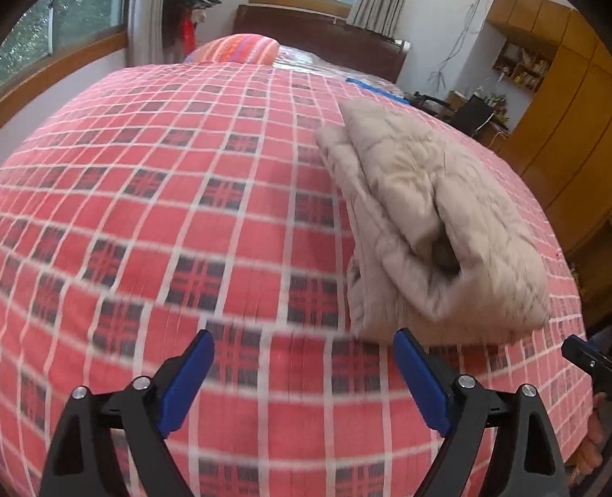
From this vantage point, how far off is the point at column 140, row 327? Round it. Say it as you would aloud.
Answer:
thirteen centimetres
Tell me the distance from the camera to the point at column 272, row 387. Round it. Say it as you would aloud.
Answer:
thirteen centimetres
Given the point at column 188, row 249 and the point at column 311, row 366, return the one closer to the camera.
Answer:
the point at column 311, row 366
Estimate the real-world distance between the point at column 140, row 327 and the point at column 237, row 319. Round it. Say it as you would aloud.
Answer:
seven centimetres
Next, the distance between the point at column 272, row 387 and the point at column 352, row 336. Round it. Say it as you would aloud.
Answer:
six centimetres
